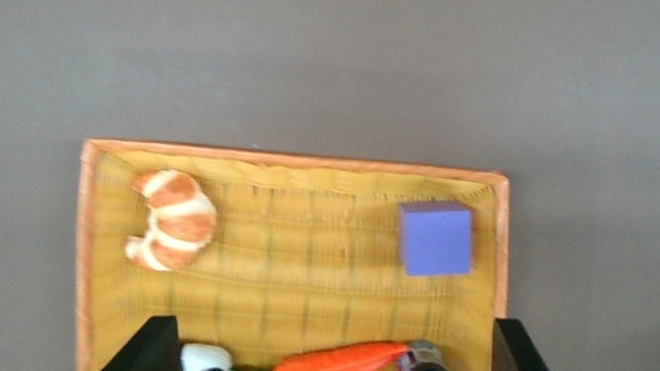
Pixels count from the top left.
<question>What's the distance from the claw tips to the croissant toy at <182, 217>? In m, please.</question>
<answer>The gap is 0.376 m.</answer>
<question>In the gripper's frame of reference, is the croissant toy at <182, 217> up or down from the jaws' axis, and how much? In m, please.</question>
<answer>The gripper should go 0.032 m down.</answer>
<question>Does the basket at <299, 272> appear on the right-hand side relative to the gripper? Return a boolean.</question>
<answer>false</answer>
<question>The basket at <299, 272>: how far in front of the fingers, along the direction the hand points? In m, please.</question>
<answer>Looks like 0.387 m.</answer>
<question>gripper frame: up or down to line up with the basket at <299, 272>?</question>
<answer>It's down in the gripper's frame.</answer>
